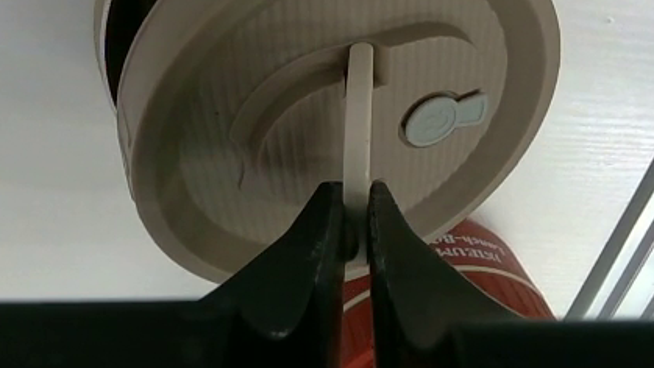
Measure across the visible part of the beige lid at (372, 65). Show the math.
Actual size ≈ 10.4 cm
Edges: (119, 118), (556, 27)
Size in pixels = √((556 − 119)² + (118 − 27)²) = 446 px
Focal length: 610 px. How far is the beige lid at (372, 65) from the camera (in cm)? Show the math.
Depth = focal length × actual size ÷ size in pixels = 610 × 10.4 ÷ 446 = 14.2 cm
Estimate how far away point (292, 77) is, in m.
0.136
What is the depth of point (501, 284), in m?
0.239
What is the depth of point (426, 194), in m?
0.177
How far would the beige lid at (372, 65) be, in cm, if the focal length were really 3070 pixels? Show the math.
Depth = focal length × actual size ÷ size in pixels = 3070 × 10.4 ÷ 446 = 71.6 cm
